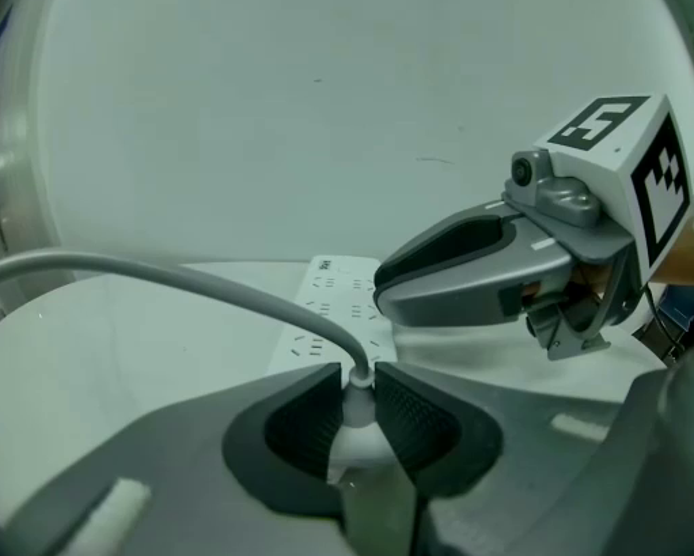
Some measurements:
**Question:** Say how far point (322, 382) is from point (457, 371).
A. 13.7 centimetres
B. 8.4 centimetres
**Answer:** A

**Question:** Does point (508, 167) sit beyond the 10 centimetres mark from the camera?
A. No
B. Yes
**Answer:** B

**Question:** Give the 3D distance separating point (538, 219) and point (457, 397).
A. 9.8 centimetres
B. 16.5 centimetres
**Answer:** A

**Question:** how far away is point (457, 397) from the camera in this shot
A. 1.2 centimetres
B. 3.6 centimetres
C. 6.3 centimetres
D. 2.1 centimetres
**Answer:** C

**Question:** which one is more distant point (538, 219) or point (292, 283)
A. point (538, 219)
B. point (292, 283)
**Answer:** B

